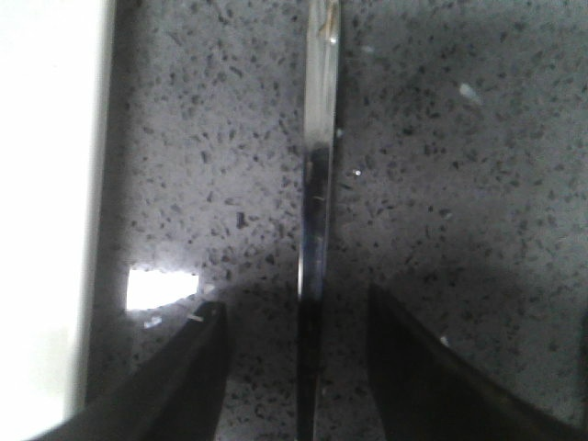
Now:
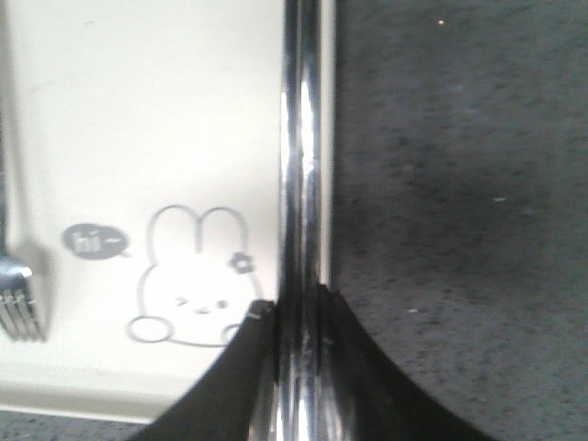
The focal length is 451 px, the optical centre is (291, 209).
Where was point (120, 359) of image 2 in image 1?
out of view
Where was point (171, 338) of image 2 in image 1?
out of view
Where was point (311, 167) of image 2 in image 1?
moved
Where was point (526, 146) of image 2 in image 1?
[480, 233]
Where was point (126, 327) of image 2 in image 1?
out of view
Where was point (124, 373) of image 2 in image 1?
out of view
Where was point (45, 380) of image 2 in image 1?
out of view
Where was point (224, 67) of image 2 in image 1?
out of view
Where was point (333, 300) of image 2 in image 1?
on the gripper
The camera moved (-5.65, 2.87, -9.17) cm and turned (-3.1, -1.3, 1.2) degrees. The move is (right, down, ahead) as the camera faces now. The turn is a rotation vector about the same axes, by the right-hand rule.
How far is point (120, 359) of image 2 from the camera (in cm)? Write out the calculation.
In image 1: out of view, so can't triangulate
Depth ≈ 22.8 cm
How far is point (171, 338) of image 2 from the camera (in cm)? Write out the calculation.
In image 1: out of view, so can't triangulate
Depth ≈ 22.6 cm
